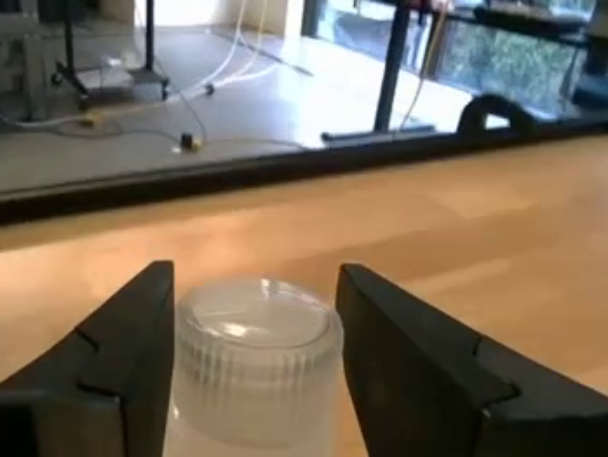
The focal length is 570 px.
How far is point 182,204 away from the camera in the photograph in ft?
1.364

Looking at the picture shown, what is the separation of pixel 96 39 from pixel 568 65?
2.933 m

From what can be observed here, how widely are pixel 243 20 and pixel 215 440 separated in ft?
17.042

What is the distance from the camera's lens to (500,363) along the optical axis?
0.073 m

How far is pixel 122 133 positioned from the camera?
2.782 meters

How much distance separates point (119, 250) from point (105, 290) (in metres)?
0.044

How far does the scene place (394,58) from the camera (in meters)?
2.968

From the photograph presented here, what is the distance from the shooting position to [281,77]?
4032 millimetres

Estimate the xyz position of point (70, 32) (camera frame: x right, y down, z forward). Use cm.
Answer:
(-136.1, -114.9, 307.6)

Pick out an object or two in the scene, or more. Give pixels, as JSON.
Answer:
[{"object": "clear bottle", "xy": [249, 388]}]

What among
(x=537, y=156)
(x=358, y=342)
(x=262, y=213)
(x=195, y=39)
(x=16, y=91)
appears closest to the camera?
(x=358, y=342)

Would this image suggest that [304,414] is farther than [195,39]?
No

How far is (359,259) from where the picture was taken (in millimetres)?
382

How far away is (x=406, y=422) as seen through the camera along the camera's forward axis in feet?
0.265

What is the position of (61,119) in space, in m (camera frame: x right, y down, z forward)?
(-1.297, -0.584, 2.841)

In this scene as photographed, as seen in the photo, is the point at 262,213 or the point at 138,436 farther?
the point at 262,213

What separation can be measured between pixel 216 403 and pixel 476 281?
1.003ft

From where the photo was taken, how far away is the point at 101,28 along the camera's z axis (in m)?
3.841
